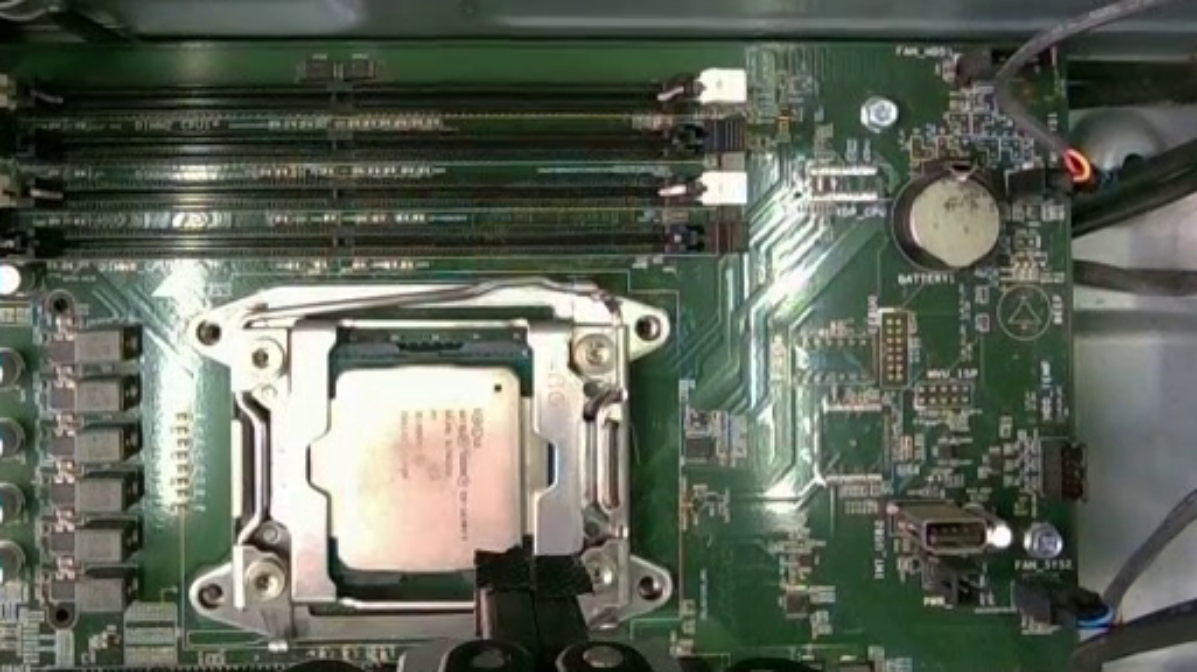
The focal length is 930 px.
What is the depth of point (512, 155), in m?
0.198
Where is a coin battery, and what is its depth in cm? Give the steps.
Location: (946, 220)
Endpoints: (896, 243), (996, 197)
Span in the image = √((996 - 896)² + (243 - 197)²) = 110 px
Physical span ≈ 2.3 cm
Depth = focal length × physical span / span in the image = 930 × 2.3 / 110 = 19.4 cm
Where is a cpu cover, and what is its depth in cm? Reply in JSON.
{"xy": [269, 467], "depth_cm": 19.3}
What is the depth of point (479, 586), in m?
0.146
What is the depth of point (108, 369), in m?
0.195
